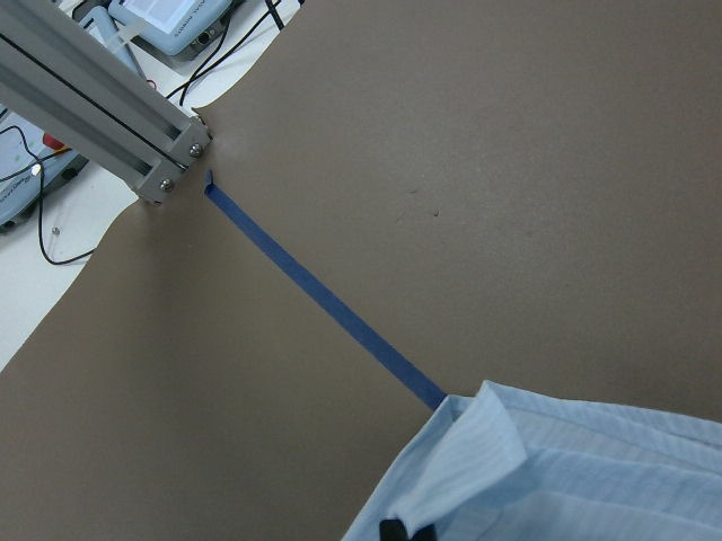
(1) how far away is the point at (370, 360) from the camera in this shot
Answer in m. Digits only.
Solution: 0.269
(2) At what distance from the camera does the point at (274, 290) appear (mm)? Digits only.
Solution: 314
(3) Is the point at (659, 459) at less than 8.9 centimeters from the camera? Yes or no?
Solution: No
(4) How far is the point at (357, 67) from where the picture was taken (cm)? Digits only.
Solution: 35.4
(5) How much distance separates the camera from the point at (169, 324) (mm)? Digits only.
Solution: 343
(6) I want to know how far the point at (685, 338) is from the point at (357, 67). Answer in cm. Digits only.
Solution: 25.7
